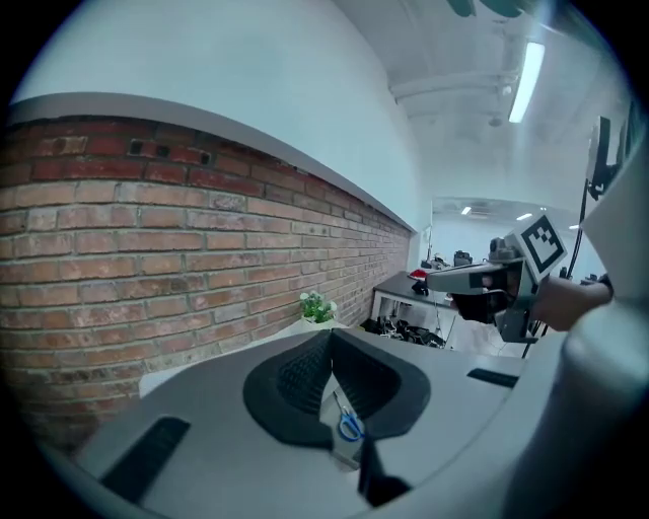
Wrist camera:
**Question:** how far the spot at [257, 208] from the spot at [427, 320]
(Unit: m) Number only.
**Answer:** 2.848

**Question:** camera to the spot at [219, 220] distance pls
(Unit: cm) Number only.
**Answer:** 39.1

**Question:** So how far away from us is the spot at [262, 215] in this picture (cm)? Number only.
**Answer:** 49.5

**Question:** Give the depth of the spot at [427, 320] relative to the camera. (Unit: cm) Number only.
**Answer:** 217.2

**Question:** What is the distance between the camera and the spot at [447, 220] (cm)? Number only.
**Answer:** 380.3

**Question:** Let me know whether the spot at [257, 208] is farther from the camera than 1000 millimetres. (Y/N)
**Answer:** N

